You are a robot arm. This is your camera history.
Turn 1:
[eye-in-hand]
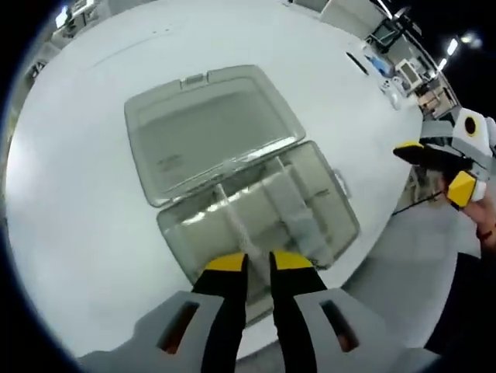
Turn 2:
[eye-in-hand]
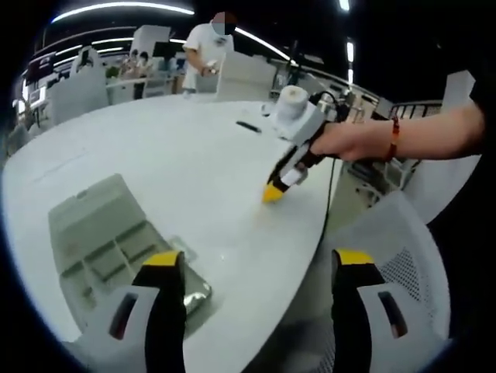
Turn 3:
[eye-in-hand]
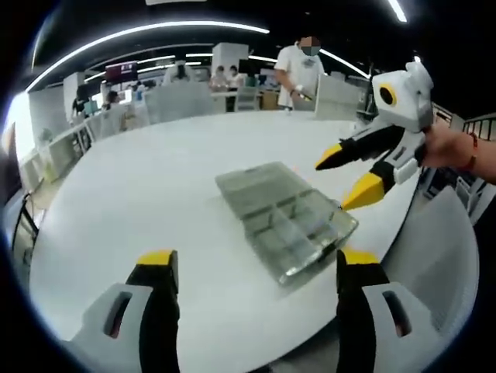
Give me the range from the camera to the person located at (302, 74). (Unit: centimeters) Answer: 133.0 cm
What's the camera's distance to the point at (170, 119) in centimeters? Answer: 103.0 cm
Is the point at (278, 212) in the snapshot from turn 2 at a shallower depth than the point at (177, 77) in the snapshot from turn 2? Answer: Yes
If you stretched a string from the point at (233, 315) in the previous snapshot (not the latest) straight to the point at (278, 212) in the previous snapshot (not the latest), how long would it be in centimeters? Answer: 19.9 cm
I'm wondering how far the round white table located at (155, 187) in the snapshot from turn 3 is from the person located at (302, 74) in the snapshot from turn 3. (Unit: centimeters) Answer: 161.2 cm
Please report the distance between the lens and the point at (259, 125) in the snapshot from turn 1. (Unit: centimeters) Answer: 16.0 cm
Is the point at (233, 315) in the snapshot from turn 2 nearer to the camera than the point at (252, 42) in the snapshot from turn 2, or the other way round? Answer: The point at (233, 315) in the snapshot from turn 2
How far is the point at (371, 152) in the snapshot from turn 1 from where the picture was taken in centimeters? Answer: 26.2 cm
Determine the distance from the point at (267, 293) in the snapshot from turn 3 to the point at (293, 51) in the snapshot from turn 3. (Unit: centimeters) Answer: 185.7 cm
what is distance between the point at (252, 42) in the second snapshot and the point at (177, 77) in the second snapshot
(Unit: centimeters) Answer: 235.9 cm
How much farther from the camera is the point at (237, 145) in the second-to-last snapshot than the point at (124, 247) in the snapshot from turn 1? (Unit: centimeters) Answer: 36.9 cm
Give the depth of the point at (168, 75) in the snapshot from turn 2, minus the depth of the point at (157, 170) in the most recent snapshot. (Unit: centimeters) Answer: 180.8 cm
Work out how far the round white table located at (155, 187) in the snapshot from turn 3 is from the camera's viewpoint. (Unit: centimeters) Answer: 36.1 cm
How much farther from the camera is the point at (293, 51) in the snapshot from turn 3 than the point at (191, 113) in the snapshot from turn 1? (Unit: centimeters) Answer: 111.8 cm
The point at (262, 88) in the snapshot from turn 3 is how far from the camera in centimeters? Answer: 373.5 cm
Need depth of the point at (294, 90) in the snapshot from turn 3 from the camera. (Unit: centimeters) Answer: 137.7 cm
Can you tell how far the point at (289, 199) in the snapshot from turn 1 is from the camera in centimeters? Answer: 14.8 cm
